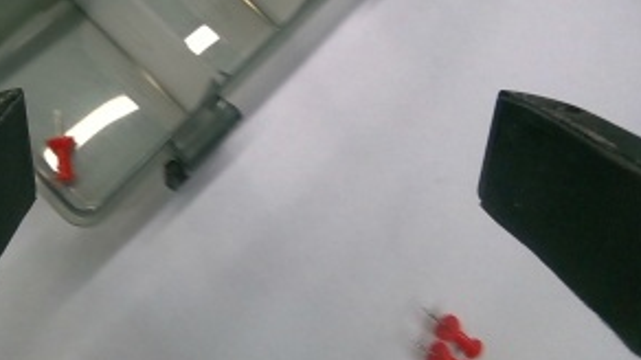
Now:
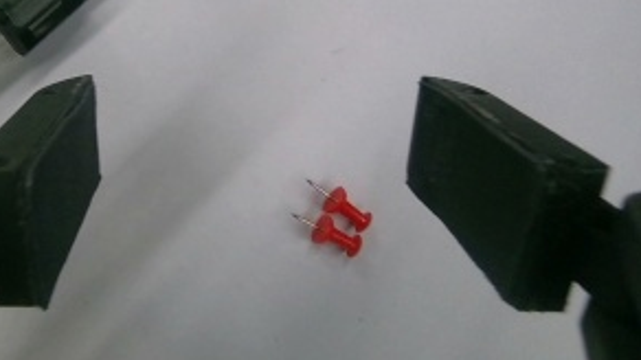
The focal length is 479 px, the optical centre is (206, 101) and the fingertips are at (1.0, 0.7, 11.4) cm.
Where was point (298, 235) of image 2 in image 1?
[414, 359]
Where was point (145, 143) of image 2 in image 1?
[277, 271]
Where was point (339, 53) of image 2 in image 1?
[442, 182]
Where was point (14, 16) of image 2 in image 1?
[187, 169]
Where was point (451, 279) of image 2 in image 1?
out of view
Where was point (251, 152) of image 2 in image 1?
[369, 278]
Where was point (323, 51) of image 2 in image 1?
[428, 180]
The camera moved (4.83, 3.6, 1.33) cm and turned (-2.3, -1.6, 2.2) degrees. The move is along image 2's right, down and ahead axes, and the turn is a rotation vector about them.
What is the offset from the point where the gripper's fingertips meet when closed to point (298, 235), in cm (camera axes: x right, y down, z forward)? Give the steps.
Same point in image 1: (414, 359)
Lens distortion: small
Without the rotation = (414, 359) rotated by (2.3, 1.6, -2.2) degrees = (435, 330)
Parallax in x = 435 - 298 = 137 px
Pixels from centre = 435 - 206 = 229 px
Depth = (focal length · move right - pixels from centre · move ahead) / parallax = (479 · 4.83 - 229 · 1.33) / 137 = (2313.57 - 304.57) / 137 = 2009 / 137 = 14.7 cm
Right of the camera = (x - centre x) · depth / focal length = (298 - 206) · 14.7 / 479 = 2.8 cm
Down from the camera = (y - centre y) · depth / focal length = (235 - 101) · 14.7 / 479 = 4.1 cm
From the fingertips = (right, down, depth) - fingertips = (2.8, 4.1, 14.7) - (1.0, 0.7, 11.4) = (1.8, 3.4, 3.3) cm
Between the fingers? no
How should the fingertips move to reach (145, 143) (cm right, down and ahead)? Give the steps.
Same point in image 1: (277, 271)
Lens distortion: small
Without the rotation = (277, 271) rotated by (2.3, 1.6, -2.2) degrees = (296, 247)
Parallax in x = 296 - 145 = 151 px
Pixels from centre = 296 - 206 = 90 px
Depth = (focal length · move right - pixels from centre · move ahead) / parallax = (479 · 4.83 - 90 · 1.33) / 151 = (2313.57 - 119.7) / 151 = 2193.87 / 151 = 14.5 cm
Right of the camera = (x - centre x) · depth / focal length = (145 - 206) · 14.5 / 479 = -1.8 cm
Down from the camera = (y - centre y) · depth / focal length = (143 - 101) · 14.5 / 479 = 1.3 cm
From the fingertips = (right, down, depth) - fingertips = (-1.8, 1.3, 14.5) - (1.0, 0.7, 11.4) = (-2.8, 0.6, 3.1) cm
Between the fingers? no
